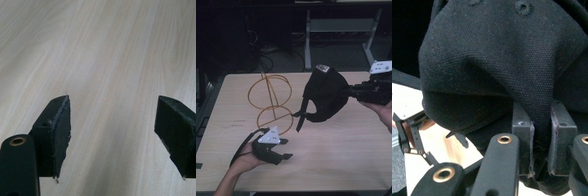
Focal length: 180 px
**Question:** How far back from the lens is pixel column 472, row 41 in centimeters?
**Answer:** 7.7 cm.

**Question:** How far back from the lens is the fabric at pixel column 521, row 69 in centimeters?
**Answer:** 7.7 cm.

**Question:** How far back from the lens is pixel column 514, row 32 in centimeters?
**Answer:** 7.8 cm.

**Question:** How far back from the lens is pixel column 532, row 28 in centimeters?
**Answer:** 7.8 cm.

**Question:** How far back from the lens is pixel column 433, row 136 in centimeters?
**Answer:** 49.2 cm.

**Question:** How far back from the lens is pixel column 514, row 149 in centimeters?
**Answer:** 6.3 cm.

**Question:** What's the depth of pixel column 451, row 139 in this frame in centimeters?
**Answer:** 47.2 cm.

